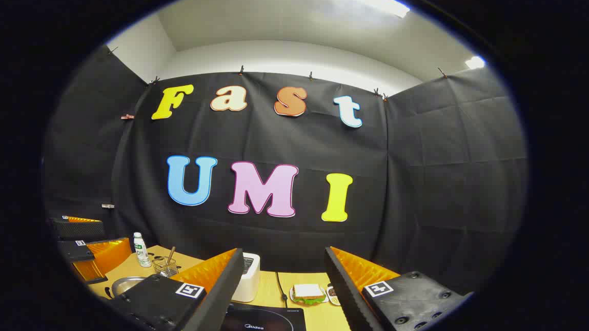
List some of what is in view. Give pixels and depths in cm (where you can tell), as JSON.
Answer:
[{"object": "sandwich plate", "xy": [307, 292], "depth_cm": 44.0}, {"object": "wire basket", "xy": [165, 266]}, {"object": "pot", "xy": [126, 284]}, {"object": "cooktop", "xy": [262, 329]}]

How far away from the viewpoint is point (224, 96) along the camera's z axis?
98.0cm

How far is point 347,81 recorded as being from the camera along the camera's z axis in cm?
126.6

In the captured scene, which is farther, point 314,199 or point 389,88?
point 389,88

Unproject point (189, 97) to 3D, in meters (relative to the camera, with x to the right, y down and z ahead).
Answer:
(-0.739, -0.584, 0.939)

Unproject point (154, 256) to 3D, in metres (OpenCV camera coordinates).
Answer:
(-0.778, 0.564, 0.531)

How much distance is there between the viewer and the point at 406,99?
3.424 feet

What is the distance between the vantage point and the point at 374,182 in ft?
3.347

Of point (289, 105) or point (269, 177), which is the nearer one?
point (269, 177)

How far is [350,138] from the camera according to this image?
1066 millimetres

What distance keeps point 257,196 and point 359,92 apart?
3.983 feet

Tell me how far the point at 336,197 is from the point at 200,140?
913 mm

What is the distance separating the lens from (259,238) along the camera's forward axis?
843 millimetres

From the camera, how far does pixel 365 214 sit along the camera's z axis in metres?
0.962

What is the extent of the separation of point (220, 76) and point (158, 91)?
1.822ft

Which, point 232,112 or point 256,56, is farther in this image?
point 256,56

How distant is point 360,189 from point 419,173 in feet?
1.419

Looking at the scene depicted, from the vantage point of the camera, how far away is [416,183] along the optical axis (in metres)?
0.853
